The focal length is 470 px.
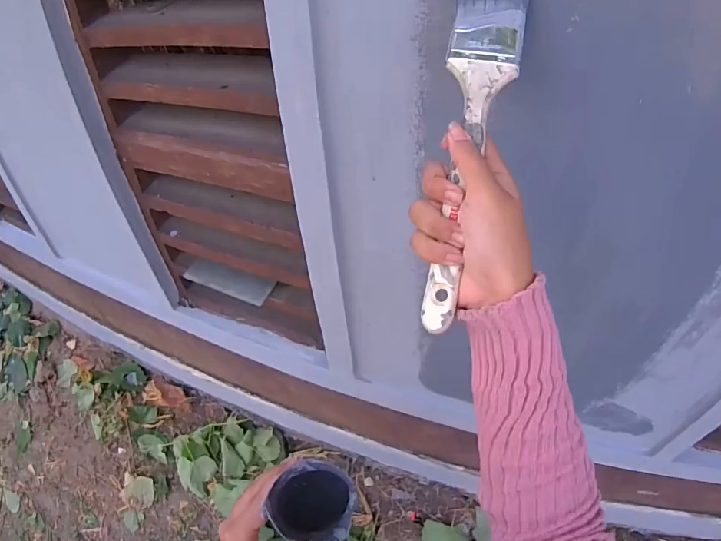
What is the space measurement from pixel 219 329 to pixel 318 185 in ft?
1.771

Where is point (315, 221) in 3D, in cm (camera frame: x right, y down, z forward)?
(-5.4, -5.7, 55.7)

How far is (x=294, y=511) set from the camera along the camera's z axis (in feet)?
1.331

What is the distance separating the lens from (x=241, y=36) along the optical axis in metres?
0.462

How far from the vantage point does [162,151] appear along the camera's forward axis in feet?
2.140

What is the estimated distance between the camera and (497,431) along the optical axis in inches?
11.32

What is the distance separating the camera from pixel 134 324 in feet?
4.227

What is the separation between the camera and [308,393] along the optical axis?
1.062 metres

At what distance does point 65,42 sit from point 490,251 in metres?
0.634

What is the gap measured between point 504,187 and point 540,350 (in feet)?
0.327

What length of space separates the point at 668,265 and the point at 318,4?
421 mm

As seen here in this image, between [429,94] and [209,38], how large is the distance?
26.6cm

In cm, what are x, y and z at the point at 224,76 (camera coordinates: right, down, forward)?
(-17.3, -24.3, 54.3)

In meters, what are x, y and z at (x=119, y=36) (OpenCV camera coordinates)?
(-0.314, -0.299, 0.498)

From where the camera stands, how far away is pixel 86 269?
1.047 meters

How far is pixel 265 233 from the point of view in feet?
2.252

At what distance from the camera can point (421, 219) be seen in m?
0.288

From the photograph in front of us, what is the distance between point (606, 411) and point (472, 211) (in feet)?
1.866
